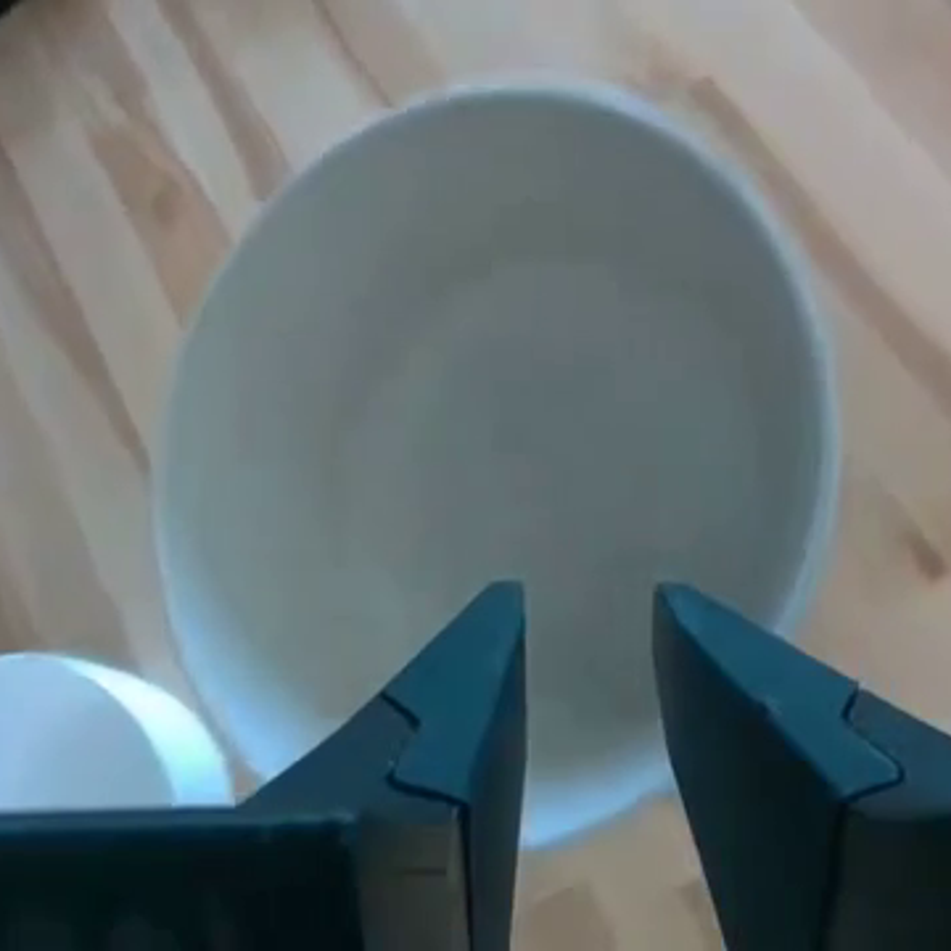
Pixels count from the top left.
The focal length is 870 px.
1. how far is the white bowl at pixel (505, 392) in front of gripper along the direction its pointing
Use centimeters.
15.3
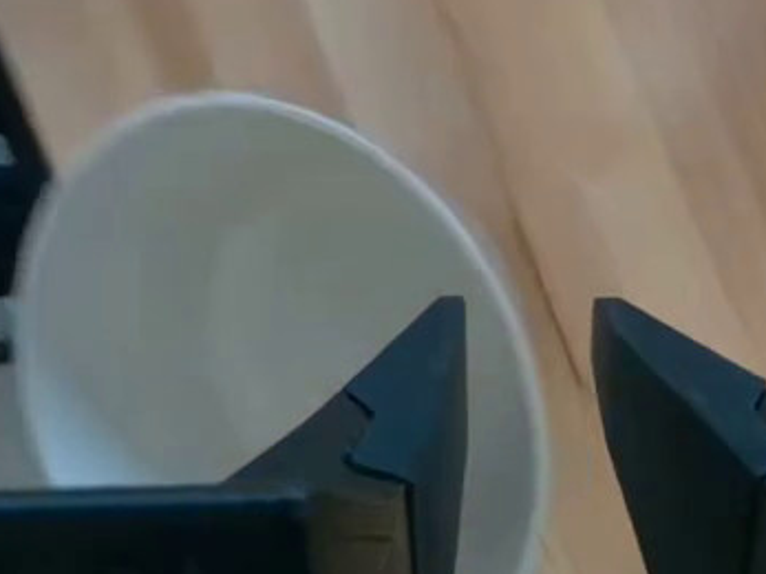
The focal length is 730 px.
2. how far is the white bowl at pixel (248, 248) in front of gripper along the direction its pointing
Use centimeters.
13.0
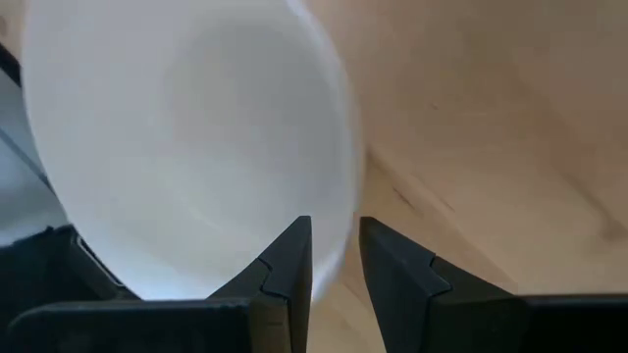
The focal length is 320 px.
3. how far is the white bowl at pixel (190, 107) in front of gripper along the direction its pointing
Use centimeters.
8.3
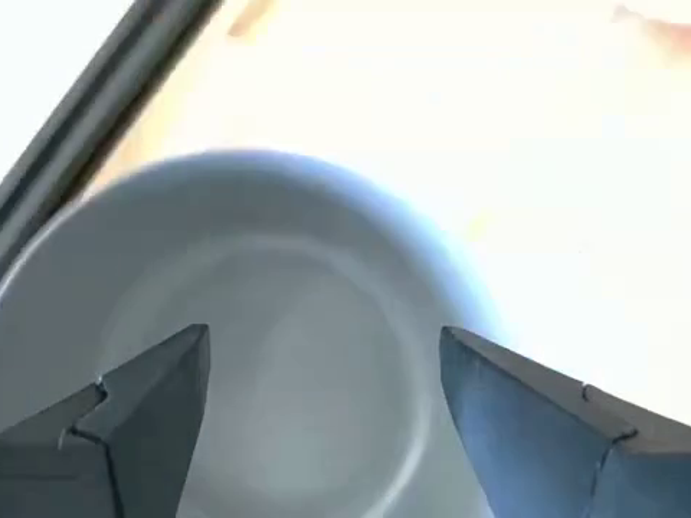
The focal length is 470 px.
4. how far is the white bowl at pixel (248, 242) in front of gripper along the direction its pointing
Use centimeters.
7.8
